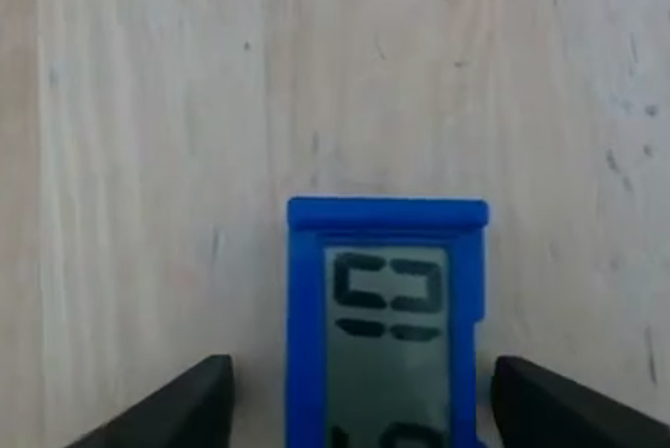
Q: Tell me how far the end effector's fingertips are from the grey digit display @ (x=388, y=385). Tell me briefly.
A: Around 1.3 centimetres, I'd say.
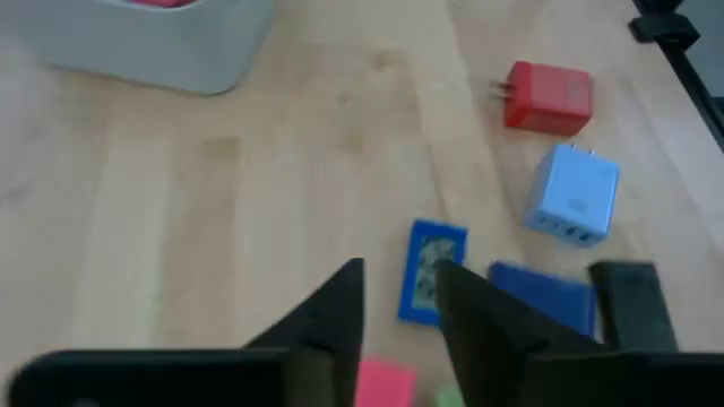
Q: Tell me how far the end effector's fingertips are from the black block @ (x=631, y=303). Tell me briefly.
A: Around 18.8 centimetres, I'd say.
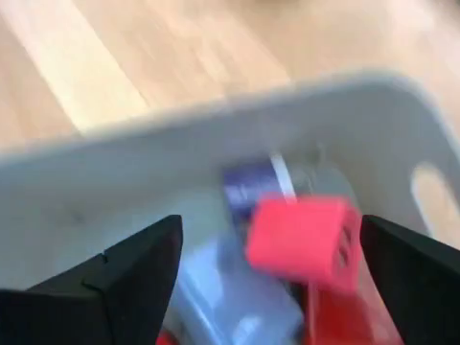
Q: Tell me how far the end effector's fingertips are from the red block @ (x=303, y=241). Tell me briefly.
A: Around 1.9 centimetres, I'd say.
